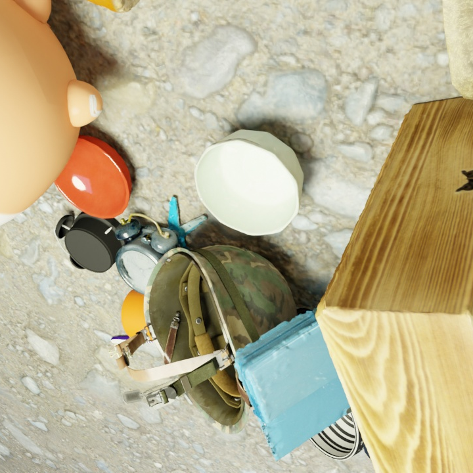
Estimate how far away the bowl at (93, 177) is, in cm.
77.3
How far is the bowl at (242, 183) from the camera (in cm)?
63.9
